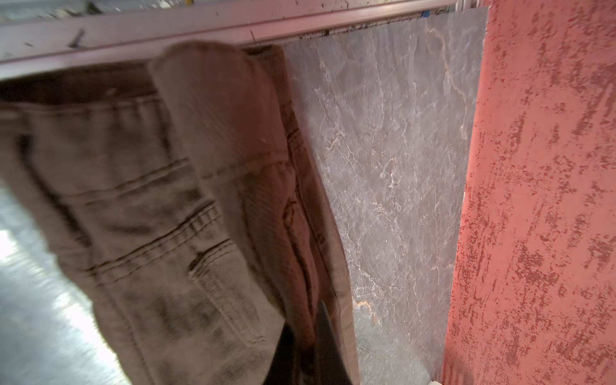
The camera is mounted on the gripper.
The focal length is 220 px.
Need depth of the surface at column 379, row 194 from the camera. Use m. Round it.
Estimated at 0.26 m.
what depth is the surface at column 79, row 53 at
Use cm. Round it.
Depth: 12 cm.
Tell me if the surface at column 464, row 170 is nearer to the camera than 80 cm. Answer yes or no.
Yes.
